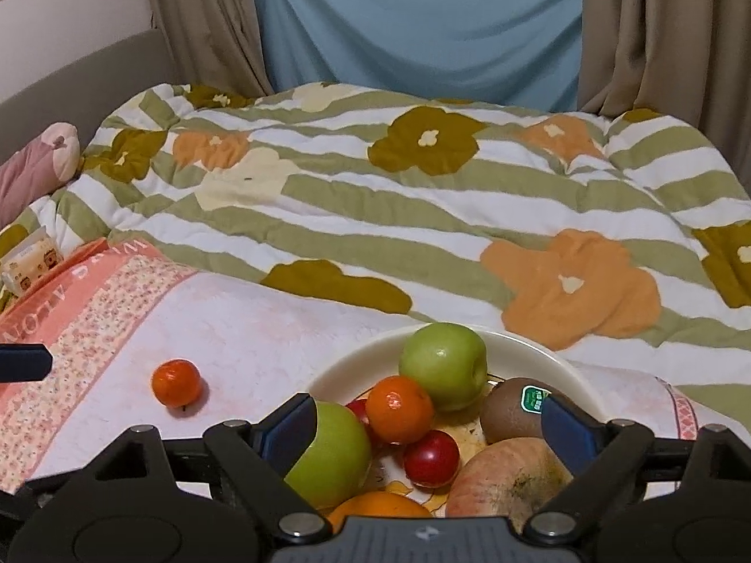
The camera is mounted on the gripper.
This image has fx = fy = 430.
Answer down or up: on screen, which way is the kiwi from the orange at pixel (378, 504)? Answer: Up
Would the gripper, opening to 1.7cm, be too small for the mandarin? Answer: Yes
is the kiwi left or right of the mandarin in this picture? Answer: Right
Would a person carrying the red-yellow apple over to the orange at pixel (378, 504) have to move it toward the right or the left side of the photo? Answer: Left
